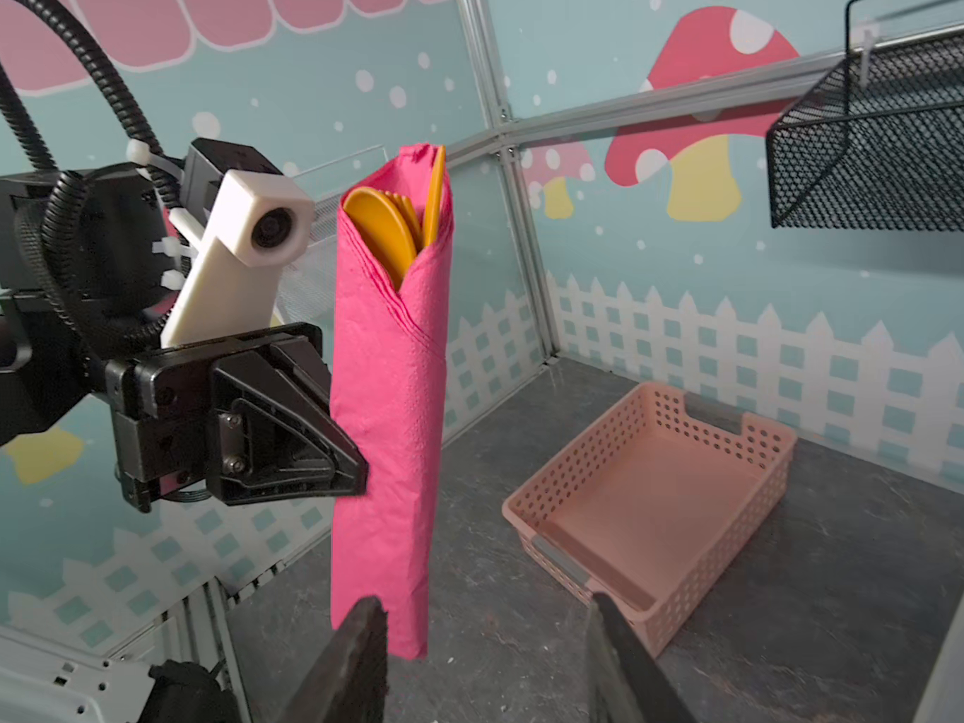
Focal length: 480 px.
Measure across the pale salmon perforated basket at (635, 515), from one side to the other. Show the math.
Physical size ~ 21.9 cm
Opposite edges: (582, 433), (735, 553)
Apparent size = sqrt((735 - 582)**2 + (553 - 433)**2) = 194 px
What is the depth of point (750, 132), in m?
0.561
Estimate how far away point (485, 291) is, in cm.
92.9
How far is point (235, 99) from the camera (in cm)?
62.2
